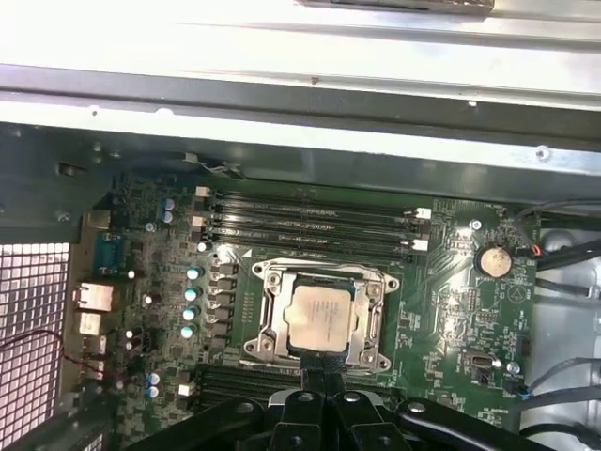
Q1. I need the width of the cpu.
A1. 2 in

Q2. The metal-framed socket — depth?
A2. 10 in

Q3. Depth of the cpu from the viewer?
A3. 10 in

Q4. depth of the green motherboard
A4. 10 in

